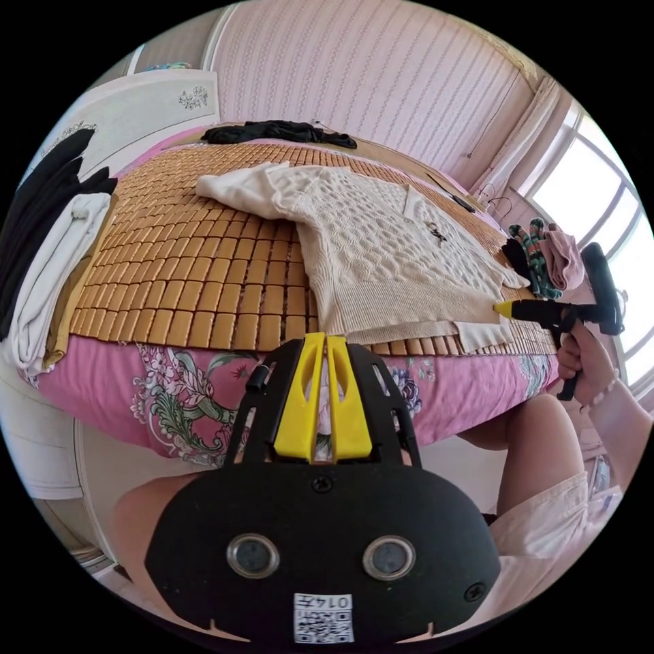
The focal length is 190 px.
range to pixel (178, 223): 22.6 centimeters
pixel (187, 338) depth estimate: 16.4 centimeters
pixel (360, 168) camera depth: 53.0 centimeters
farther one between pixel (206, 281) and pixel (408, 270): pixel (408, 270)
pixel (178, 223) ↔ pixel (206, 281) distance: 16.1 centimeters
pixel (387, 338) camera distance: 21.9 centimeters
